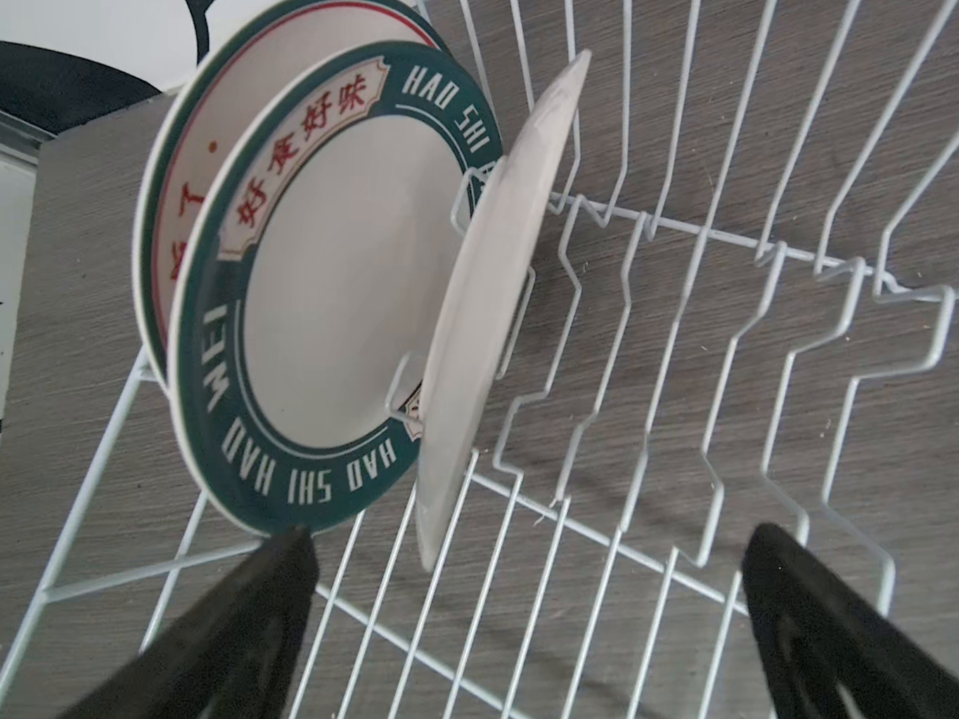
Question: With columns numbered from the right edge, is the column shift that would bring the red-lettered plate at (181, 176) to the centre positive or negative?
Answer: Negative.

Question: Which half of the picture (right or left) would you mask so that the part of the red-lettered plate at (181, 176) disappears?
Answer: Left.

